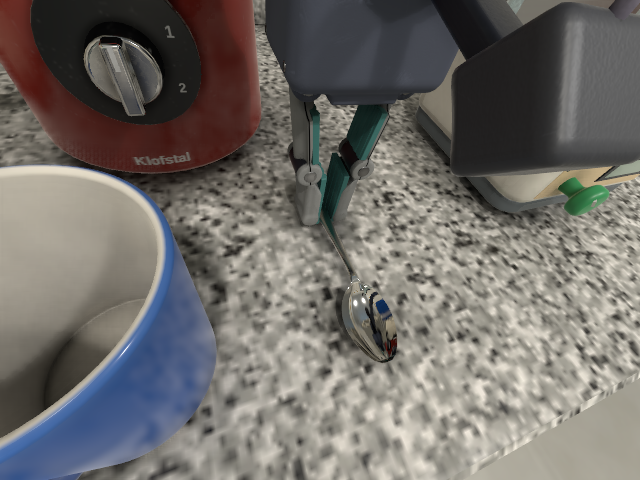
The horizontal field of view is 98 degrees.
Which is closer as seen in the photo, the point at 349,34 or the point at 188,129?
the point at 349,34

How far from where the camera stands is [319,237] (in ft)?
0.666

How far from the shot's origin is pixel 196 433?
5.03 inches

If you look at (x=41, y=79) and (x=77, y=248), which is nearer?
(x=77, y=248)

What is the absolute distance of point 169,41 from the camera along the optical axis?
0.146 meters

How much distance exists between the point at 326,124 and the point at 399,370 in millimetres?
237

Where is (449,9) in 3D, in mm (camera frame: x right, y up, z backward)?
(30, 53, -65)

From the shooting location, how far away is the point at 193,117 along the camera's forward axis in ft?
0.601

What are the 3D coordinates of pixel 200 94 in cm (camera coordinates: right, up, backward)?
(-7.6, 9.2, -17.7)

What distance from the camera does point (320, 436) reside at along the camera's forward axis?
13.4cm

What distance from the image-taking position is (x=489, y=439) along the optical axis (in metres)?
0.144

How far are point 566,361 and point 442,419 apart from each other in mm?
97

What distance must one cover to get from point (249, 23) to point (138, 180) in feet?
0.447

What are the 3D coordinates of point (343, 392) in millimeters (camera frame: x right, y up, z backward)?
(12, -80, -146)

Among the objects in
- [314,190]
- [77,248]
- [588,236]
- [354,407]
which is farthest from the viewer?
[588,236]

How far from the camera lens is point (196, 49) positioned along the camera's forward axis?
0.152m

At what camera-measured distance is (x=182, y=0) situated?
142 millimetres

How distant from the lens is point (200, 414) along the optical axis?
0.433ft

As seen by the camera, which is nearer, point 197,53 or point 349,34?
point 349,34

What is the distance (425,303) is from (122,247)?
0.561 feet

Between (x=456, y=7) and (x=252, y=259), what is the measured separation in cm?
15.7

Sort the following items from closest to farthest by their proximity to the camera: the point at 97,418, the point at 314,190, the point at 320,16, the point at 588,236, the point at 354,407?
1. the point at 97,418
2. the point at 320,16
3. the point at 354,407
4. the point at 314,190
5. the point at 588,236

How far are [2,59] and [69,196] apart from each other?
0.143m
